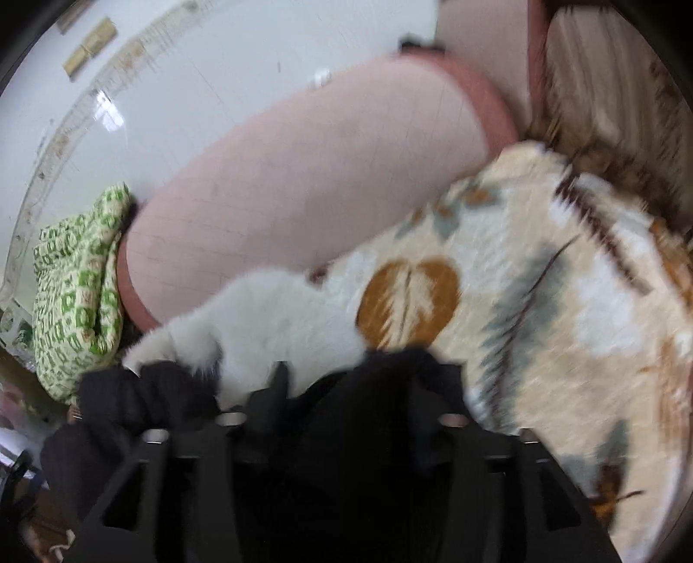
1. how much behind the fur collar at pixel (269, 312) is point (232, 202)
12.8cm.
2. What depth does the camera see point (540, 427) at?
14.7cm.
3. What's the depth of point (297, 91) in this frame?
45.0cm.
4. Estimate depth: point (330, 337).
21.0cm.
